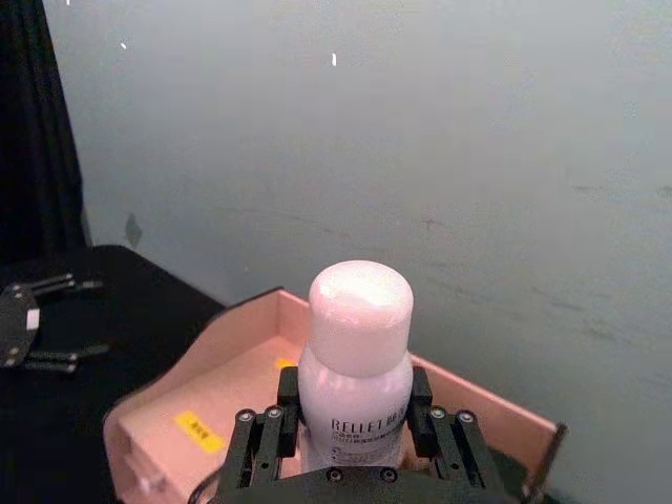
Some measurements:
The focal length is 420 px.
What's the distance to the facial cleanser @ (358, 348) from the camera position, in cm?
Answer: 12.3 centimetres
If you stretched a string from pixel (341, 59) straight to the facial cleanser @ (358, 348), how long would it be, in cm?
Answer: 36.1 centimetres
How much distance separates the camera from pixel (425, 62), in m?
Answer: 0.357 metres
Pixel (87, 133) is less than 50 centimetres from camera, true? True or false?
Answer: False
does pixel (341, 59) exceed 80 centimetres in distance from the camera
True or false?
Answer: False
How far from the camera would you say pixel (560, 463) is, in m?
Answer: 0.378 metres
